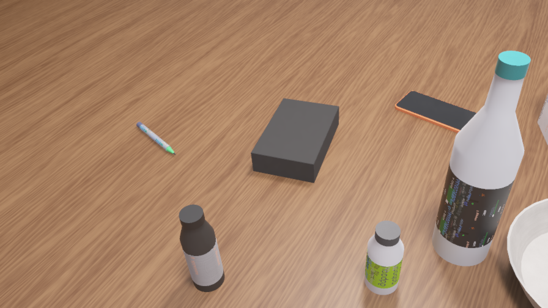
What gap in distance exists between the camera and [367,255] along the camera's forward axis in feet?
1.958

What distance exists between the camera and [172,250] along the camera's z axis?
0.703 metres

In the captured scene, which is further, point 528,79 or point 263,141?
point 528,79

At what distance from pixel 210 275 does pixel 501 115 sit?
0.404m

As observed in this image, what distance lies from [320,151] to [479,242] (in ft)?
0.944

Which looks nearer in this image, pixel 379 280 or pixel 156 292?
pixel 379 280

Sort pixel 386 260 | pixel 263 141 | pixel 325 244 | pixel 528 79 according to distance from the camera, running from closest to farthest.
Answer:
pixel 386 260
pixel 325 244
pixel 263 141
pixel 528 79

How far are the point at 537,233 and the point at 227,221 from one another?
45.4 cm

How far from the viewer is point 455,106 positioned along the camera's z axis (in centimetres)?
91.0

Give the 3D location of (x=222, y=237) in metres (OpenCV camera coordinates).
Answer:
(-0.078, 0.127, 0.715)

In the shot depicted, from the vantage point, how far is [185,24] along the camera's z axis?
4.245 feet

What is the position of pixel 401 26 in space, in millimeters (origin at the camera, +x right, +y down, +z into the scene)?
(324, -324, 1194)

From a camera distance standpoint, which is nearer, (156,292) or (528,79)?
(156,292)

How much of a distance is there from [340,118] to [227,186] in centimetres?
27.3

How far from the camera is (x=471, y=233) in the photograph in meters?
0.601

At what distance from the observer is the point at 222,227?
0.731m

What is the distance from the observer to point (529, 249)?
0.654 metres

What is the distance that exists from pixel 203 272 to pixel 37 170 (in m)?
0.445

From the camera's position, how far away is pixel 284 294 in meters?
0.633

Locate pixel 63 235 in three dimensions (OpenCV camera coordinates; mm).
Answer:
(-331, 129, 741)

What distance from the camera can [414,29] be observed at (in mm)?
1177

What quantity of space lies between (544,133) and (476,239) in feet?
1.137

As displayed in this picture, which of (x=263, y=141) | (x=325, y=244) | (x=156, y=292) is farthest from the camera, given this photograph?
(x=263, y=141)
